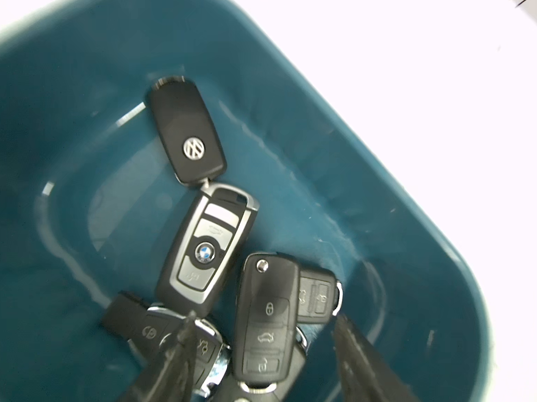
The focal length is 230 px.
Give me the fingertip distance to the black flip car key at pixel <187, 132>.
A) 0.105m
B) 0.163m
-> A
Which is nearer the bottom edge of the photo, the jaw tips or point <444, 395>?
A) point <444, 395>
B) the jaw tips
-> A
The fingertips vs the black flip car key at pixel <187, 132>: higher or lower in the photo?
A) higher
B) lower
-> B
